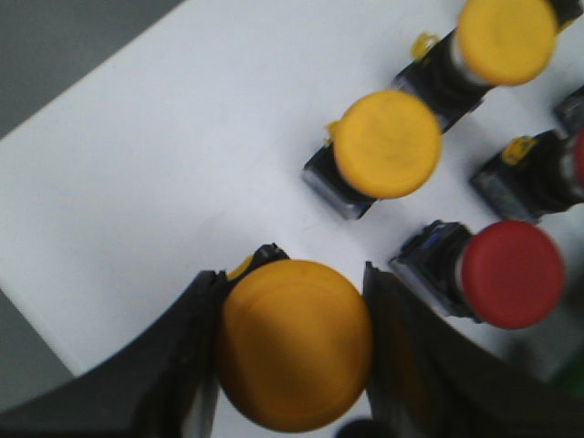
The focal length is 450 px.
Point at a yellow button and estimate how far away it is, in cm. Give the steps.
Location: (295, 341)
Opposite edges: (217, 345), (371, 345)
Apparent size = 371 - 217 = 154 px
Physical size ≈ 3.6 cm
Distance from the camera = focal length × physical size / apparent size = 450 × 3.6 / 154 = 10.5 cm
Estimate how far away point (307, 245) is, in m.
0.228
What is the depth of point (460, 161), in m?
0.242
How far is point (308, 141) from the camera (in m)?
0.234
